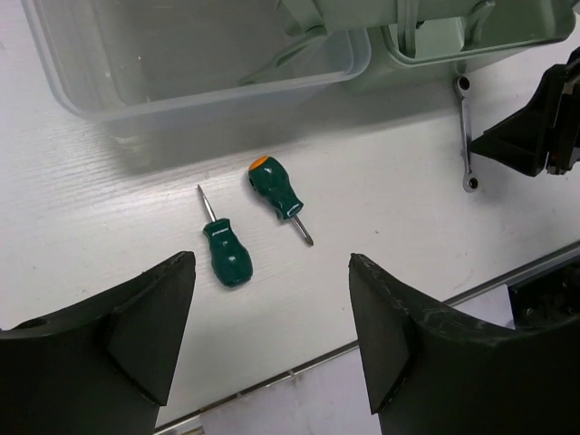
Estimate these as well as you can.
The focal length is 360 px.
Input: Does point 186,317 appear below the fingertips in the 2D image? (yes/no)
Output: Yes.
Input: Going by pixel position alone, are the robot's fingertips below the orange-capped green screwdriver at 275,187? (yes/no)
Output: Yes.
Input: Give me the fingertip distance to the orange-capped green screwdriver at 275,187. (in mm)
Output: That's about 178 mm.
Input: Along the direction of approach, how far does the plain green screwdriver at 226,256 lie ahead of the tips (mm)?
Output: Looks like 89 mm.
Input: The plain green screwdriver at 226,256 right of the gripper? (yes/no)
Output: no
